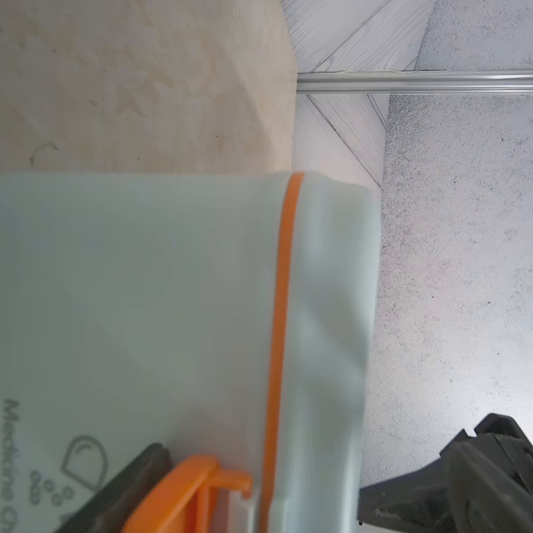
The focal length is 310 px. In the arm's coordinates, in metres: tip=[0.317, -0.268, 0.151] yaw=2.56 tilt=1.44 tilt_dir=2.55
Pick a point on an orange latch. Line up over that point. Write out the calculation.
Orange latch: at (177, 508)
Spot straight below the gripper: (90, 423)
Gap right in the picture ≈ -0.024 m (as if seen from straight overhead; perspective puts the point's pixel right of the landing spot)
Gap up in the picture ≈ 0.008 m (as if seen from straight overhead; perspective puts the point's pixel below the landing spot)
Picture right, in the arm's axes = (cos(yaw), sin(yaw)) = (cos(2.56), sin(2.56)) = (-0.836, 0.549)
Picture up, in the arm's axes = (-sin(yaw), cos(yaw)) = (-0.549, -0.836)
Move = gap right × picture right + gap up × picture up = -0.024 × (-0.836, 0.549) + 0.008 × (-0.549, -0.836) = (0.016, -0.020) m
New position = tip + move = (0.317, -0.268) + (0.016, -0.020) = (0.333, -0.288) m
Length of the move = √(0.016² + (-0.020)²) = 0.026 m
Lined up before the move (within 0.02 m)? 0.026 ≥ 0.02, so no
